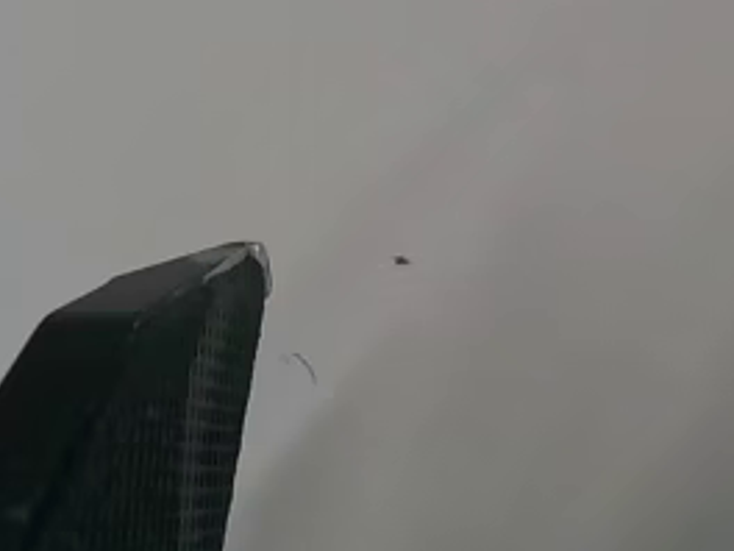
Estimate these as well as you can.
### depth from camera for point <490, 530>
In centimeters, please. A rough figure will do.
approx. 14 cm

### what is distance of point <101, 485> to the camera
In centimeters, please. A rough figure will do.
approx. 7 cm

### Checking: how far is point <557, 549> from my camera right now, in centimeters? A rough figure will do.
approx. 14 cm

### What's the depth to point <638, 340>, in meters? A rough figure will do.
approx. 0.15 m

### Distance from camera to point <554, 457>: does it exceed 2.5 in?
yep

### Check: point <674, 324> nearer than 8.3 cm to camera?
nope

